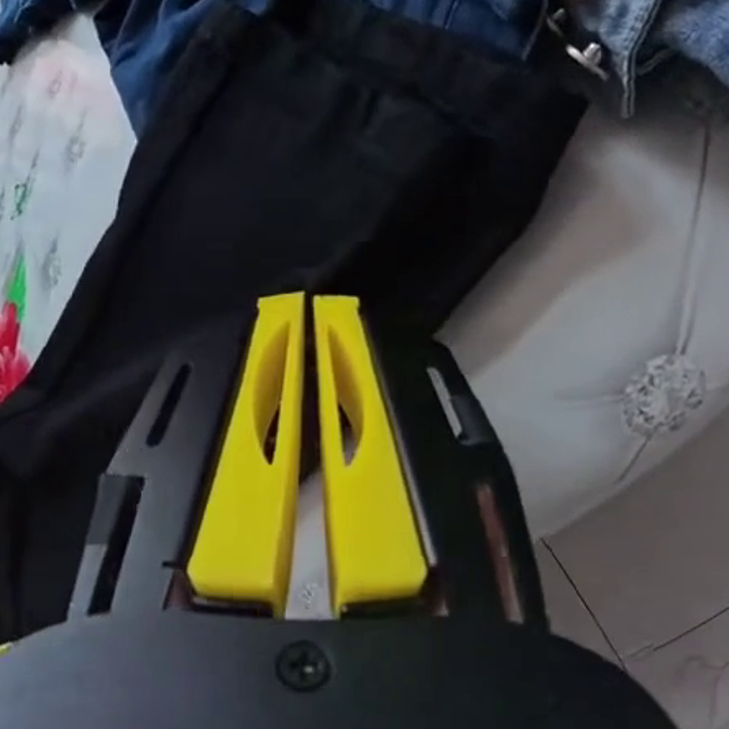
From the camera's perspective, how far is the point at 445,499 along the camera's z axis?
74mm

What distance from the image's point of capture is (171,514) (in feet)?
0.220

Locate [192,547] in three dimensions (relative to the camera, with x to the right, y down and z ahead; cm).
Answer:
(-2.5, 2.9, 6.5)

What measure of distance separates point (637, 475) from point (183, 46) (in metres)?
0.341

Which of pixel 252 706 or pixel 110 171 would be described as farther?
pixel 110 171

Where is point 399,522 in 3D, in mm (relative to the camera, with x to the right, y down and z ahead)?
(6, 25, 71)

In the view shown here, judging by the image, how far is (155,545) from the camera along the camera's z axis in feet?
0.206

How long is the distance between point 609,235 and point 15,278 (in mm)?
517

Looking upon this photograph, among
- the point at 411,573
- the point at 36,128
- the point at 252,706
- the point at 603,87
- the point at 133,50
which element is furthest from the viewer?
the point at 36,128

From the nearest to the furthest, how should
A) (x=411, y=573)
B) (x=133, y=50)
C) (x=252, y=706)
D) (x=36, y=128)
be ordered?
(x=252, y=706) < (x=411, y=573) < (x=133, y=50) < (x=36, y=128)

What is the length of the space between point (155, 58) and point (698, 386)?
1.157 ft

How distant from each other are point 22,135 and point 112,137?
0.813 ft

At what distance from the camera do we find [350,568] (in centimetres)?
6.5

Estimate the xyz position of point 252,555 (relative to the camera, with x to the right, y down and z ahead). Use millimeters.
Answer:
(-16, 29, 64)

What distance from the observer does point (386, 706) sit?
1.81 inches

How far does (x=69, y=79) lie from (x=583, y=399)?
50.3cm

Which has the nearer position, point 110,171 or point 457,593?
point 457,593

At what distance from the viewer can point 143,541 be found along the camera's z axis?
0.063 meters

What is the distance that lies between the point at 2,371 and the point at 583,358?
1.790 feet

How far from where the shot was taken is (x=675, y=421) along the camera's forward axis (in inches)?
6.28

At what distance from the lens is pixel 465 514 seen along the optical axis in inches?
2.85

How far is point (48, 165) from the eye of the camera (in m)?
0.352

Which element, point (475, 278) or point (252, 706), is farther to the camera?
point (475, 278)
